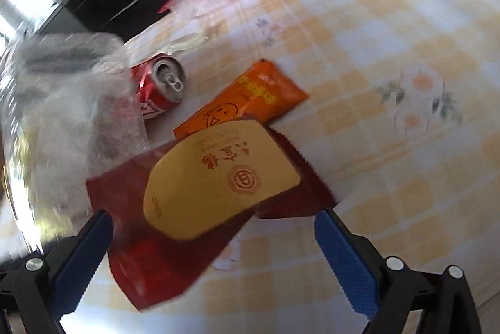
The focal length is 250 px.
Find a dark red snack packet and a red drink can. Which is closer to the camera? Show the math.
Dark red snack packet: at (197, 207), depth ≈ 11.2 cm
Red drink can: at (161, 88), depth ≈ 25.3 cm
Compare the depths: 11.2 < 25.3
Closer: dark red snack packet
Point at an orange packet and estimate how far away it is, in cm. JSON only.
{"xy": [247, 100], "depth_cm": 21.5}
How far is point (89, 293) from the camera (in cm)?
20.1
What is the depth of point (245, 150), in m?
0.124
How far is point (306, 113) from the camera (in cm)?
18.5
